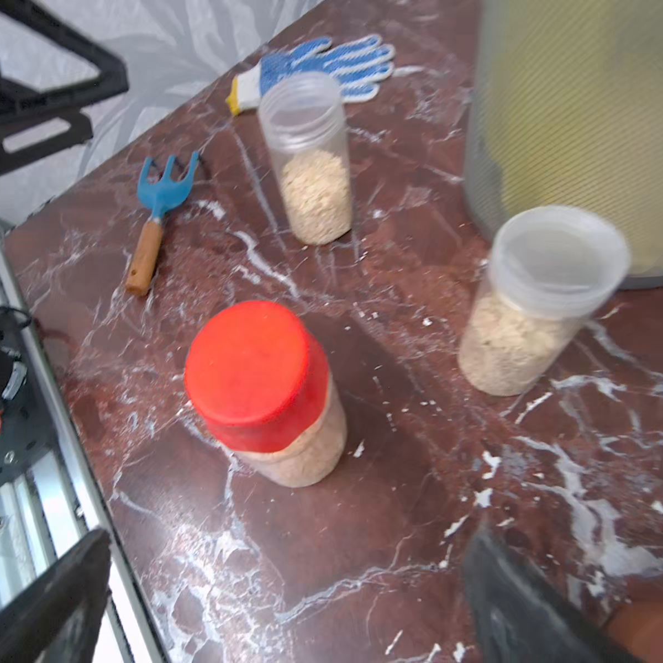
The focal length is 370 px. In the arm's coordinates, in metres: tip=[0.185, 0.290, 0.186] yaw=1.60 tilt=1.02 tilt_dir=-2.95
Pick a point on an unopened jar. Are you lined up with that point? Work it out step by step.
Unopened jar: at (262, 392)
Going straight down, the gripper lands at: (354, 562)
Gap right in the picture ≈ -0.024 m
Gap up in the picture ≈ 0.061 m
Picture right, in the arm's axes = (cos(yaw), sin(yaw)) = (cos(1.60), sin(1.60)) = (-0.029, 1.000)
Picture up, in the arm's axes = (-sin(yaw), cos(yaw)) = (-1.000, -0.029)
Move = gap right · picture right + gap up · picture up = -0.024 · (-0.029, 1.000) + 0.061 · (-1.000, -0.029) = (-0.060, -0.026) m
Target = tip + move = (0.185, 0.290) + (-0.060, -0.026) = (0.125, 0.264) m
Distance to move = √((-0.060)² + (-0.026)²) = 0.065 m
Lined up (within 0.02 m)? 0.065 ≥ 0.02, so no
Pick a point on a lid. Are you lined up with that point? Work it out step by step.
Lid: at (560, 252)
Going straight down, the gripper lands at: (354, 562)
Gap right in the picture ≈ 0.121 m
Gap up in the picture ≈ 0.122 m
Picture right, in the arm's axes = (cos(yaw), sin(yaw)) = (cos(1.60), sin(1.60)) = (-0.029, 1.000)
Picture up, in the arm's axes = (-sin(yaw), cos(yaw)) = (-1.000, -0.029)
Move = gap right · picture right + gap up · picture up = 0.121 · (-0.029, 1.000) + 0.122 · (-1.000, -0.029) = (-0.126, 0.117) m
Target = tip + move = (0.185, 0.290) + (-0.126, 0.117) = (0.059, 0.407) m
Distance to move = √((-0.126)² + 0.117²) = 0.172 m
Lined up (within 0.02 m)? 0.172 ≥ 0.02, so no
